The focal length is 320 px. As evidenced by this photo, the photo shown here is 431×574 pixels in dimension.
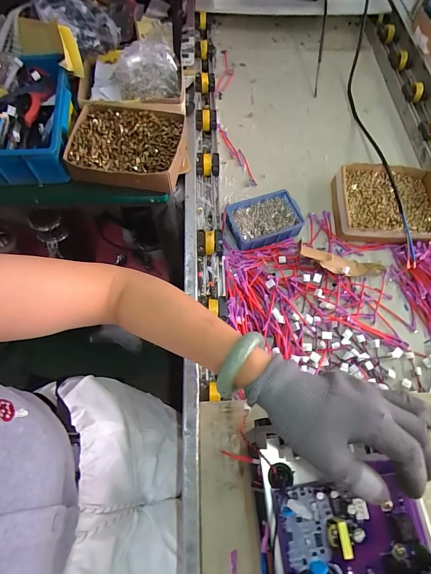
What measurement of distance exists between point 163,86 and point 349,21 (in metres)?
0.729

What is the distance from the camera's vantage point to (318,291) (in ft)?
2.054

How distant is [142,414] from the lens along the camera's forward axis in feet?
1.836

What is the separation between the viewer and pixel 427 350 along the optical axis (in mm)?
586

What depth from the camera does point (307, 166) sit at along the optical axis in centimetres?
82.1

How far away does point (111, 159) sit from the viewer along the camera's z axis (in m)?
0.633

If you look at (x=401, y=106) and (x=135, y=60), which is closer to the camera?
(x=135, y=60)

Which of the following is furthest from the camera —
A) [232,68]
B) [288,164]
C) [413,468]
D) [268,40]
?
[268,40]

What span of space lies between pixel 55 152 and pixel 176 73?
36.0cm

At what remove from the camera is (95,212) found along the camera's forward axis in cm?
91.7

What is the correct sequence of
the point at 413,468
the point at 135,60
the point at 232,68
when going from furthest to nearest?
the point at 232,68 > the point at 135,60 > the point at 413,468

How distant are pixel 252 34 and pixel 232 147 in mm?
598

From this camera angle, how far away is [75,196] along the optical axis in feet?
2.118

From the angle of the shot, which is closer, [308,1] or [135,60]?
[135,60]

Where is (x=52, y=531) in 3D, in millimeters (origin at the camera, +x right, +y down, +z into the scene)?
(-126, 190, 248)

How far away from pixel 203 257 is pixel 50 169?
0.337 m

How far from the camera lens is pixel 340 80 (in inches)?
35.80

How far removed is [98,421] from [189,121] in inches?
26.89

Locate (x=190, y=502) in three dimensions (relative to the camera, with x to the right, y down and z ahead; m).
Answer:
(-0.033, 0.285, 0.423)

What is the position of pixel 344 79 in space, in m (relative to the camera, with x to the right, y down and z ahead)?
(0.366, -0.589, 0.906)

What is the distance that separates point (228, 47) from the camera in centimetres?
112.7

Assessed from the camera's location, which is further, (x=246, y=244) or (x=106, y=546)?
(x=246, y=244)

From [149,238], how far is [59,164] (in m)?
0.377
